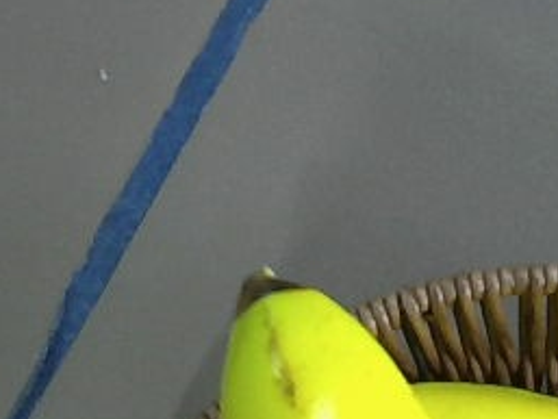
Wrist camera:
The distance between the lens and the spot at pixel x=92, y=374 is 10.9 inches.
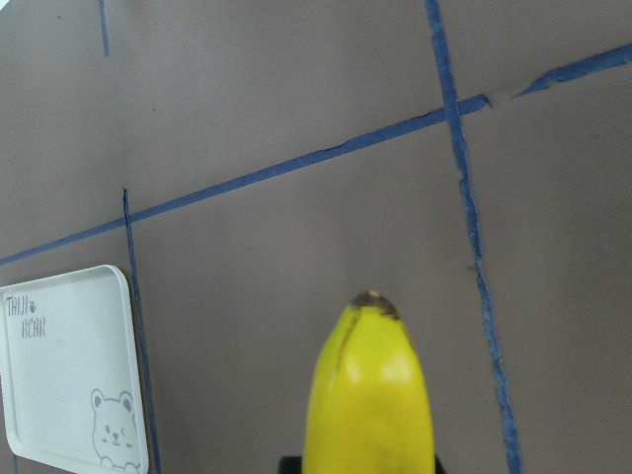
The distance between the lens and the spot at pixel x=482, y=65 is 12.0 inches.
